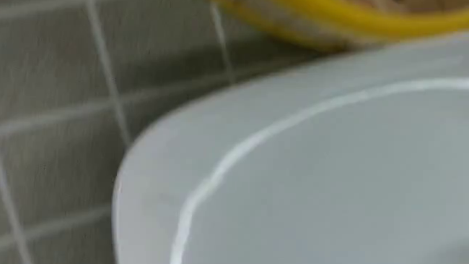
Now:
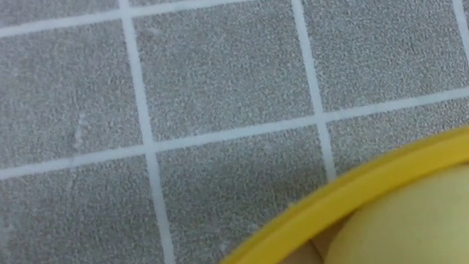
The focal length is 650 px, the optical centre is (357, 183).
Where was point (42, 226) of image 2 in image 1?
out of view
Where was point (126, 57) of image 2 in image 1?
out of view
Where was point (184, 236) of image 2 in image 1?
out of view
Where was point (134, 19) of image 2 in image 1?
out of view
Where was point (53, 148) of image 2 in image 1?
out of view
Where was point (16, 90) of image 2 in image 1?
out of view
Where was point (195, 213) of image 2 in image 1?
out of view
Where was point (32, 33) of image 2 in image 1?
out of view
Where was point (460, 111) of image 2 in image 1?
out of view
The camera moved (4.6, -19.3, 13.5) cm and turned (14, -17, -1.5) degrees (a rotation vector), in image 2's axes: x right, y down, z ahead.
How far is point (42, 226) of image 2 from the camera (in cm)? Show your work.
Match in image 1: out of view, so can't triangulate
Depth ≈ 17.4 cm
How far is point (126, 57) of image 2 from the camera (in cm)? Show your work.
Match in image 1: out of view, so can't triangulate
Depth ≈ 18.3 cm
